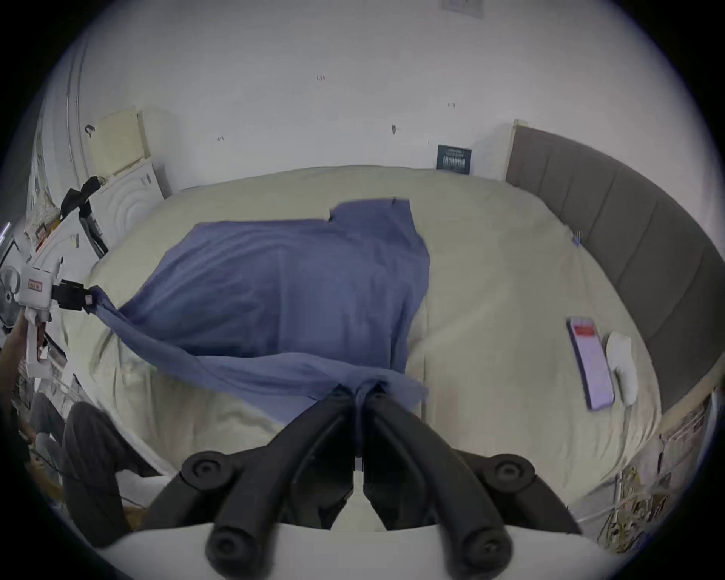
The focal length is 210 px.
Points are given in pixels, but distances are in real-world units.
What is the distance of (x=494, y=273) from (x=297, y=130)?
1.086 metres

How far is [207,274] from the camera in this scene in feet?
1.093

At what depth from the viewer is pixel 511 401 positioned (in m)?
0.197

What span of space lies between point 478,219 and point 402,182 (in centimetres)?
33.8

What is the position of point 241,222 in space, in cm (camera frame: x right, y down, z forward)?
(-31.3, -17.6, 48.0)

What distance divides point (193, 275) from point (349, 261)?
30.4 cm

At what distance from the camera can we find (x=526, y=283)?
31.3 centimetres

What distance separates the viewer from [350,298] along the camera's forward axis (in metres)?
0.301

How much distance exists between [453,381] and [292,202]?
603mm

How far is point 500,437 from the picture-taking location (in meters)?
0.171

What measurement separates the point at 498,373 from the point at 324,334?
0.227 m

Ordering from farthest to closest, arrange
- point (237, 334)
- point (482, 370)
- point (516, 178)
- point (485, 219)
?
1. point (516, 178)
2. point (485, 219)
3. point (237, 334)
4. point (482, 370)

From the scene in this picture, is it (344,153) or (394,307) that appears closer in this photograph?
(394,307)

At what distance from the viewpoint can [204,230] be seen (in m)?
0.464

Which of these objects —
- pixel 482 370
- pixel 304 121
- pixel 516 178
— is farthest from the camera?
pixel 304 121

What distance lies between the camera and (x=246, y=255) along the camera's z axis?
375 mm

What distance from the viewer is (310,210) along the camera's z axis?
1.722 feet

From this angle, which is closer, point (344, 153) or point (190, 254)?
point (190, 254)

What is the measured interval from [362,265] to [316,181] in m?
0.575

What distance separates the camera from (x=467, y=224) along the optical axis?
451mm

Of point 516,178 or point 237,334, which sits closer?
point 237,334

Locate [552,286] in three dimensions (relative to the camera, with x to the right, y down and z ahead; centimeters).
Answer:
(35.9, -0.7, 30.2)

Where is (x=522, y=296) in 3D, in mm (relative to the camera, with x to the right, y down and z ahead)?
(267, 11, 296)
